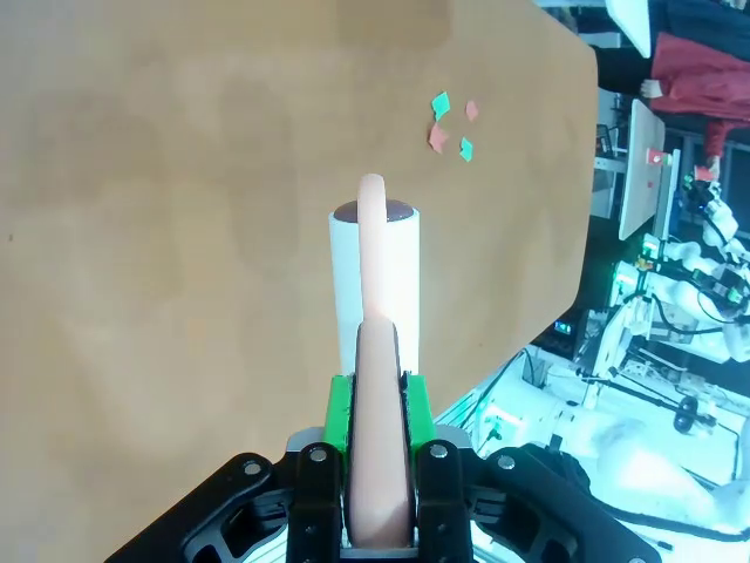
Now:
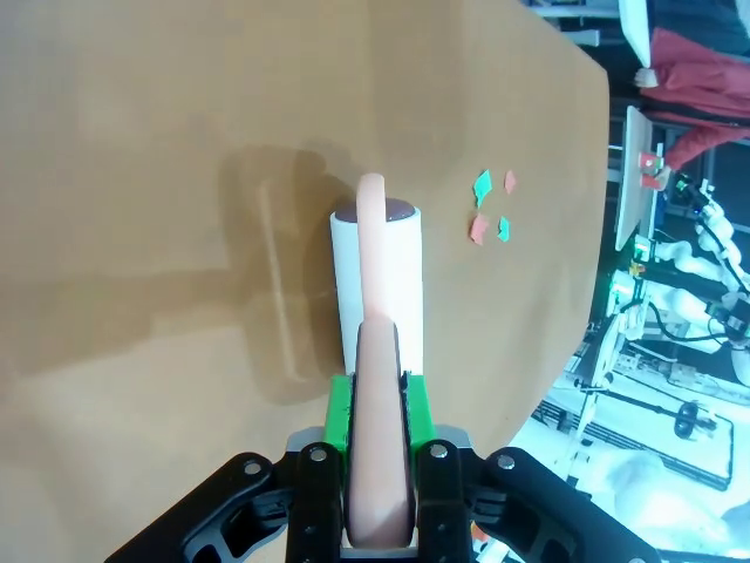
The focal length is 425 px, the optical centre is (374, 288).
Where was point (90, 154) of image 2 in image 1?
[150, 19]
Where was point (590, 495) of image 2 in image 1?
[575, 459]
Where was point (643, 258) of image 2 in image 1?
[652, 256]
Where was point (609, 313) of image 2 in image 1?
[613, 303]
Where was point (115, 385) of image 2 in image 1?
[135, 163]
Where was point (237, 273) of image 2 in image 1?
[231, 109]
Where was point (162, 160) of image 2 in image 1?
[192, 29]
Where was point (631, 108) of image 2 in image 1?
[635, 102]
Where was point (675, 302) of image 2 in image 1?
[677, 293]
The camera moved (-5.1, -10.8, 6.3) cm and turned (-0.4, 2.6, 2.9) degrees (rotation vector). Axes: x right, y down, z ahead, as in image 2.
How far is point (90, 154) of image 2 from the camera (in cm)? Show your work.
Match in image 1: (150, 19)
Lens distortion: too large to triangulate
Estimated depth ≈ 12.3 cm
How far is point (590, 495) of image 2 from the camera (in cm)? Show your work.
Match in image 1: (575, 459)
Lens distortion: too large to triangulate
Estimated depth ≈ 75.6 cm
